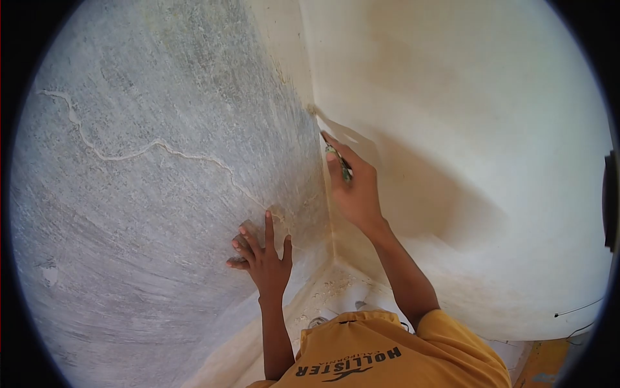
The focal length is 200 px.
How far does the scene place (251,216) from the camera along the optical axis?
0.344 metres

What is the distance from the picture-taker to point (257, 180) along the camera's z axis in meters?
0.310

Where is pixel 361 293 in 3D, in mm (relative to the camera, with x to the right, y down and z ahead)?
(374, 733, 1432)

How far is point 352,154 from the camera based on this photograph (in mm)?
286

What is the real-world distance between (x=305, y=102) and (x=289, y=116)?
4.0 cm

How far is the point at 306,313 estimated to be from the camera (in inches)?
55.37

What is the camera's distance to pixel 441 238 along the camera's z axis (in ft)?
1.402

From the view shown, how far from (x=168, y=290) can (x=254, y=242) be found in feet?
0.620

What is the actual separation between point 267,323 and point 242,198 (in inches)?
11.25

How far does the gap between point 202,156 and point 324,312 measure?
1.524 m

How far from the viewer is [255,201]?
333 millimetres

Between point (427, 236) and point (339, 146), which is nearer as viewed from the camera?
point (339, 146)

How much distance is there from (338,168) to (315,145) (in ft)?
0.435

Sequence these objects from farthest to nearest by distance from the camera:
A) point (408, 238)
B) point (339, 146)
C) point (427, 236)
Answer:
point (408, 238) > point (427, 236) > point (339, 146)

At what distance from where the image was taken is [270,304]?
0.378m

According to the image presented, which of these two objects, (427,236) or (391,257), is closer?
(391,257)

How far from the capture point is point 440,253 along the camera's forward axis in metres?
0.489

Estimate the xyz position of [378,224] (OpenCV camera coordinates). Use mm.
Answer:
(93, 33, 282)

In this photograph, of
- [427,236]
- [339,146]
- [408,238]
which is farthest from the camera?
[408,238]

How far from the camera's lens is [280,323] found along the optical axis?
1.241ft

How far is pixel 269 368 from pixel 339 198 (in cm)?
43.0

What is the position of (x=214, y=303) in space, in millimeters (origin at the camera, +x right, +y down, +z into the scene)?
(-225, 229, 361)
